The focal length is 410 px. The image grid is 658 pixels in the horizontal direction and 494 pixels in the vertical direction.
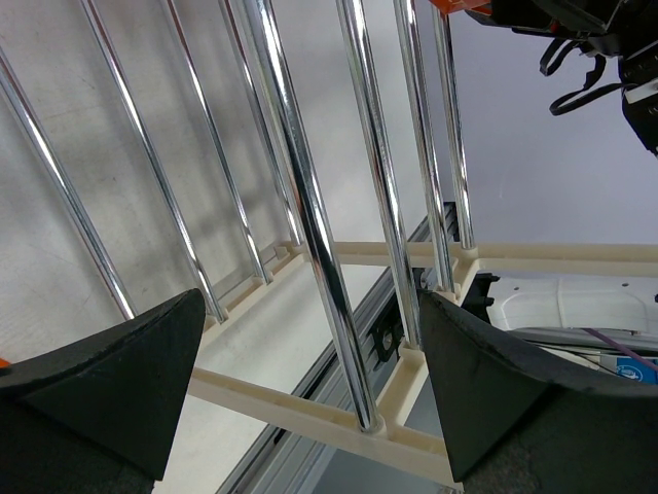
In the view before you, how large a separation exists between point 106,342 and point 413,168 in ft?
2.166

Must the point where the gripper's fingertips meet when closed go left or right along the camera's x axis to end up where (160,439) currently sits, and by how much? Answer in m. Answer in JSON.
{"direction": "left", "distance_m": 0.041}

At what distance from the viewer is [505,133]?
0.751 metres

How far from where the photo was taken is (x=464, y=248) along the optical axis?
0.275 meters

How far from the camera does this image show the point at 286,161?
0.378 ft

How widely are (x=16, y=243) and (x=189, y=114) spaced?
0.156 m

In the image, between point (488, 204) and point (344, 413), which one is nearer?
point (344, 413)

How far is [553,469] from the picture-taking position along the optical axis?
0.212 ft

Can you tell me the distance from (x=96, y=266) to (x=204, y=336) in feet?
0.289

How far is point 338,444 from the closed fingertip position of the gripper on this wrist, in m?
0.067

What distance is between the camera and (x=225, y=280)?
356 mm

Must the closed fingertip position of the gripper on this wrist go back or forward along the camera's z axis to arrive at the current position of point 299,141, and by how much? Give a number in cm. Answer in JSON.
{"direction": "back", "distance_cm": 3.6}

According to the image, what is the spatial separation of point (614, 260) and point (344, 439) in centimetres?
18.0

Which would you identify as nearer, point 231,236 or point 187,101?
point 187,101

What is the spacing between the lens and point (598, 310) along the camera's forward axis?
0.473m

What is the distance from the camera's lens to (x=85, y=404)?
0.077m

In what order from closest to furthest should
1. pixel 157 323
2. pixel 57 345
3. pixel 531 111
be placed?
pixel 157 323
pixel 57 345
pixel 531 111

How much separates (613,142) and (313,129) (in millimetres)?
544

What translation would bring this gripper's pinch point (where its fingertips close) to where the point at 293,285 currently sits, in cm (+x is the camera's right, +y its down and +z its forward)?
(-3.1, 1.9, 28.6)

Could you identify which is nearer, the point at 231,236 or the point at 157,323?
the point at 157,323

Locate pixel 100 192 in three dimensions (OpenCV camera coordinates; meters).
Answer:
(-0.150, -0.039, 0.265)

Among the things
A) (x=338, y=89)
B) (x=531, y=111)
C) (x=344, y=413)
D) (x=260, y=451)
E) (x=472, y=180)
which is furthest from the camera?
(x=472, y=180)

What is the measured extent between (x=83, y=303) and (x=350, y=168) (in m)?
0.356

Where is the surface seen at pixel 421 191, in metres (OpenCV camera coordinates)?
(0.169, -0.107, 0.729)

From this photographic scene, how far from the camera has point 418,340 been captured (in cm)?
19.9

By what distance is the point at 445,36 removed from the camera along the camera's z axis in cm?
21.9

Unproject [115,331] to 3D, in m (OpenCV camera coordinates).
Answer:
(-0.053, 0.020, 0.101)
